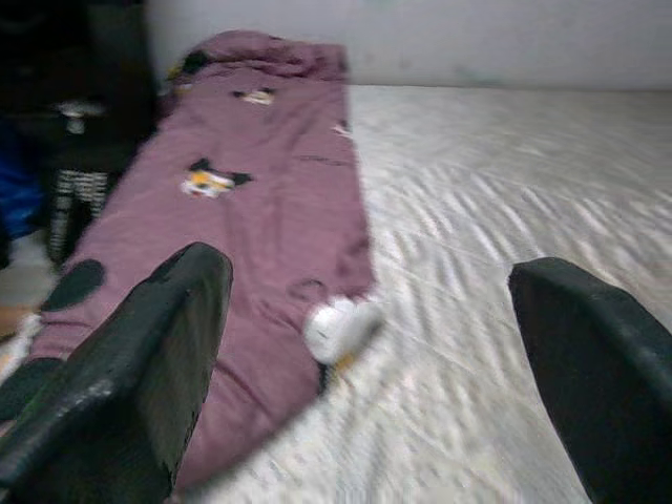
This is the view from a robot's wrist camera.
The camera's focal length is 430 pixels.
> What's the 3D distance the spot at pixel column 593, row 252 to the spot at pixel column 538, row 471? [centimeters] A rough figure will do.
40 cm
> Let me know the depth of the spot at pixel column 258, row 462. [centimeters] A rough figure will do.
36 cm
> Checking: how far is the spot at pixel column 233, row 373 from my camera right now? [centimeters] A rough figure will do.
36 cm
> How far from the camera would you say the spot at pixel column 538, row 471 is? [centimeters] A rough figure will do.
37 cm
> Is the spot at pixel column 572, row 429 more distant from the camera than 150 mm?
no
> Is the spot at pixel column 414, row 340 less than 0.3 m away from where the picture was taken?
no
